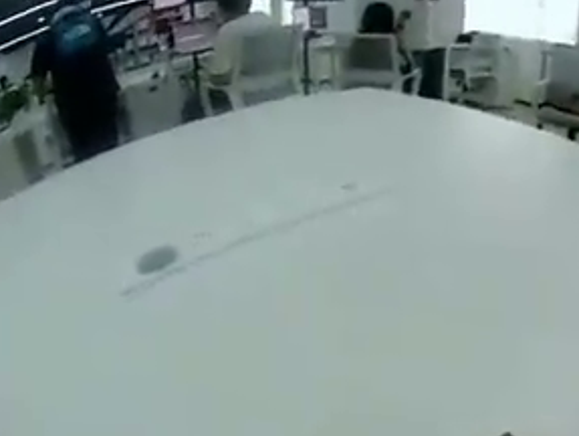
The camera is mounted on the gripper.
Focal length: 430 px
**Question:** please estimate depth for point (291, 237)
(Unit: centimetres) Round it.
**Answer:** 39 centimetres

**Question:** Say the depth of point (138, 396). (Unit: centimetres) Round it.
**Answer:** 23 centimetres

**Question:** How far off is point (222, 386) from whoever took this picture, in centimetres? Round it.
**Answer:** 23 centimetres

